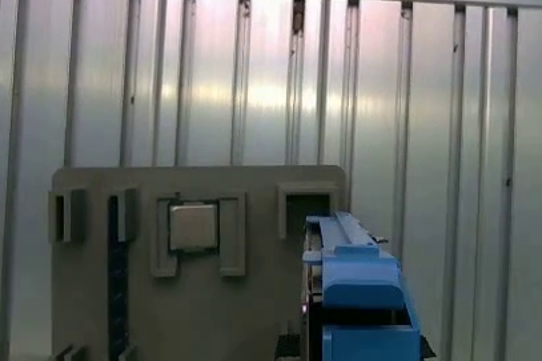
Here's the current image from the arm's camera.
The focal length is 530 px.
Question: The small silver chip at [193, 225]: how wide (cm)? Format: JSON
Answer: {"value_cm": 3.2}

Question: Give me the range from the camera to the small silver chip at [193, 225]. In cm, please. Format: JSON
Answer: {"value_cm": 36.5}

